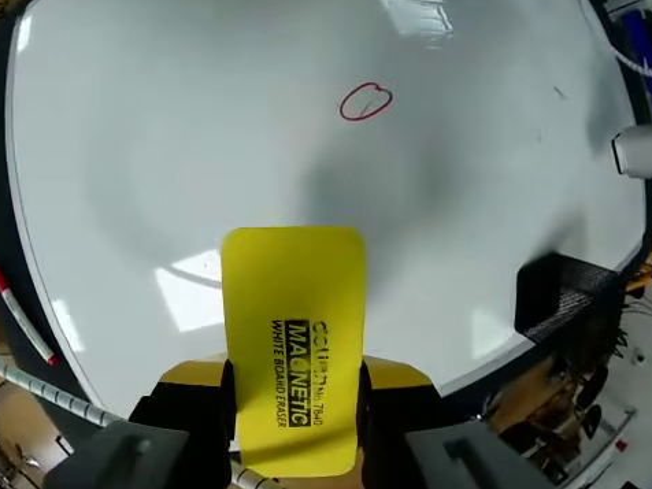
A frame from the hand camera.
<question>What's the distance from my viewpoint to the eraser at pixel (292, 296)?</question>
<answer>Estimated at 3.4 in.</answer>
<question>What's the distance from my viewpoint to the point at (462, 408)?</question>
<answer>Estimated at 10.3 in.</answer>
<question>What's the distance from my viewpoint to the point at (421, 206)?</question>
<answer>Estimated at 8.2 in.</answer>
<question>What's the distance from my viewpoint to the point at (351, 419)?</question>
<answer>Estimated at 3.5 in.</answer>
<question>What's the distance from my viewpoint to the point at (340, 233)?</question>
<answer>Estimated at 3.5 in.</answer>
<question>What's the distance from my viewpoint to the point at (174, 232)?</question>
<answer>Estimated at 7.5 in.</answer>
